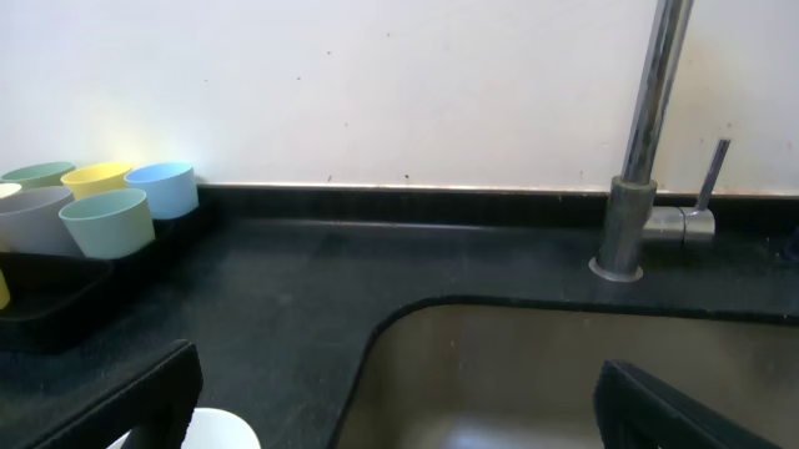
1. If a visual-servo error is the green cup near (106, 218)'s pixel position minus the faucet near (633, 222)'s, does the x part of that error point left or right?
Left
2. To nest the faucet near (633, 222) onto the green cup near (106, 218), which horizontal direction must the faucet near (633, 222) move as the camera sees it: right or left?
Left
